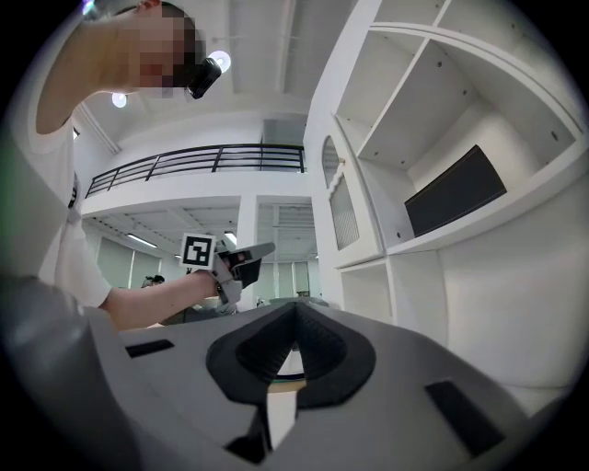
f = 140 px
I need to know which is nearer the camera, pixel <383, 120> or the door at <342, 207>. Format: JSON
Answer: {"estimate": "pixel <383, 120>"}
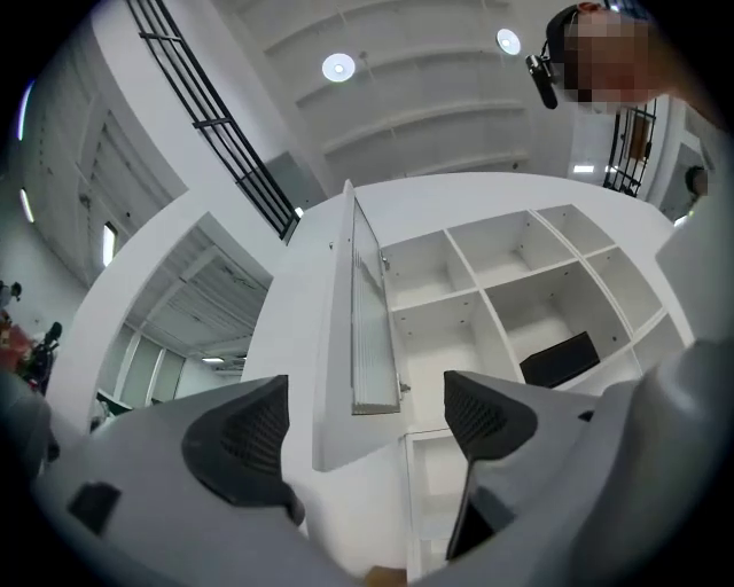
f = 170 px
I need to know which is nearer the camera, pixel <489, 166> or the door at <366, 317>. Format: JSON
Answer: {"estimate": "door at <366, 317>"}
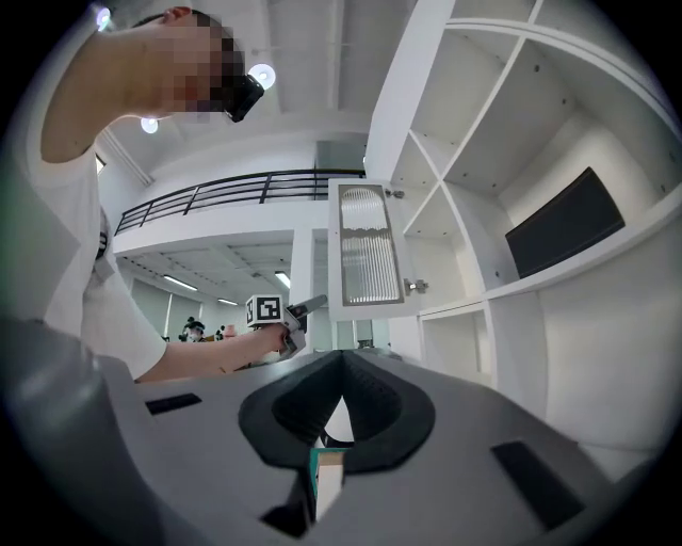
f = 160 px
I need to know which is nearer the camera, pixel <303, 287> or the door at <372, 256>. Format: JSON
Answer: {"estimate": "door at <372, 256>"}
